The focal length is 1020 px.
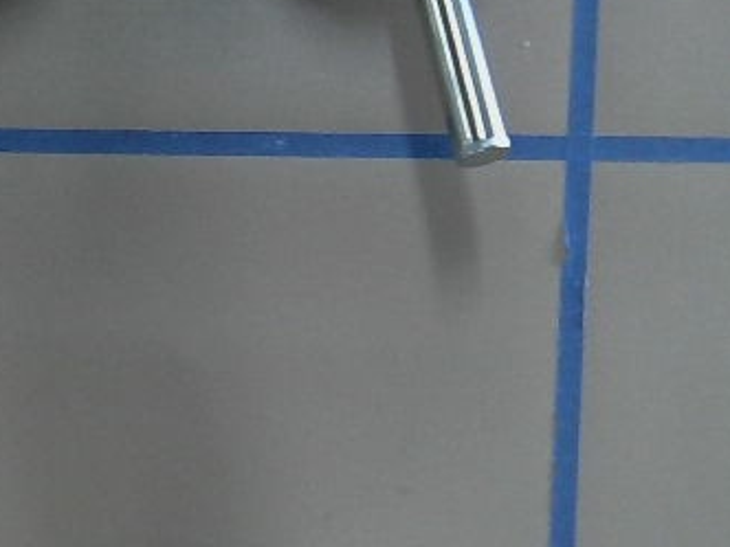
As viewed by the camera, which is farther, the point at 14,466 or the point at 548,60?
the point at 548,60

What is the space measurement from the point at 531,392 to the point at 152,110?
0.191 metres

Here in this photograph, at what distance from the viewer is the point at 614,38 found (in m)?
0.429

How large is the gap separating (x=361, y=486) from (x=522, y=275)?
0.106 m

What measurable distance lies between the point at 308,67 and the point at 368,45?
25 mm

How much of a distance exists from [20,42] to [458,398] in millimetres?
231

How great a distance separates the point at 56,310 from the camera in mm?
407

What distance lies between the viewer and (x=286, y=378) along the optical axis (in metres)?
0.409

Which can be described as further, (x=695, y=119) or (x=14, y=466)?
(x=695, y=119)

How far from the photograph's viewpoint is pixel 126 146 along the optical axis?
415 millimetres

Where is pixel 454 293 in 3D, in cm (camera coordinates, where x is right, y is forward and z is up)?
(3.5, 41.6, -0.8)

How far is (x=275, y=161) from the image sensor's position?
0.418 metres

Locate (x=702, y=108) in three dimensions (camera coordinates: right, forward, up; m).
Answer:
(0.131, 0.428, 0.064)

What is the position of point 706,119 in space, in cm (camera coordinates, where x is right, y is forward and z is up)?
(13.3, 42.7, 5.9)

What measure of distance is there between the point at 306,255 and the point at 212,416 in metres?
0.076

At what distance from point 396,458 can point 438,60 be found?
15.3cm

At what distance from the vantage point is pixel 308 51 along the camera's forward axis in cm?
42.2

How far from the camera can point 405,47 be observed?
42.5 cm

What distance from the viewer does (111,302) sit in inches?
16.09

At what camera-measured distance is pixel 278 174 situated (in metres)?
0.417
